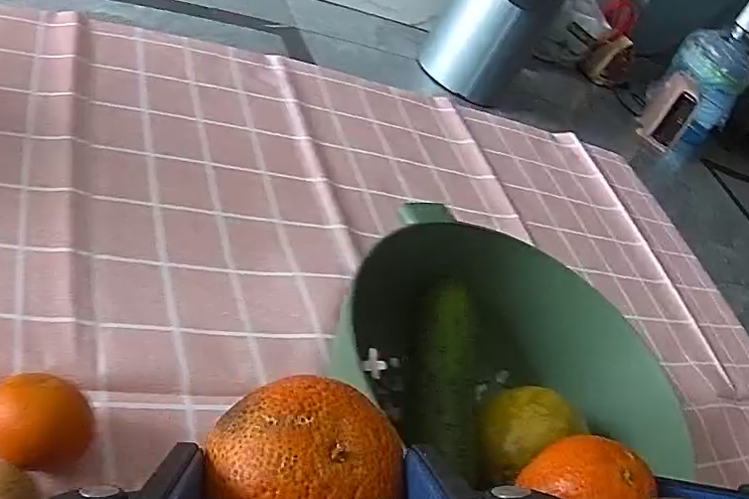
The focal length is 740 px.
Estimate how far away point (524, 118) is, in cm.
180.1
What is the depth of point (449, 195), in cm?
55.7
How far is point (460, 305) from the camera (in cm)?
36.9
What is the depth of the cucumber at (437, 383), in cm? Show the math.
Physical size ≈ 3.0 cm
Edge pixels: (409, 383), (473, 383)
Size in pixels = 473 - 409 = 64 px
Depth = focal length × physical size / size in pixels = 740 × 3.0 / 64 = 34.7 cm
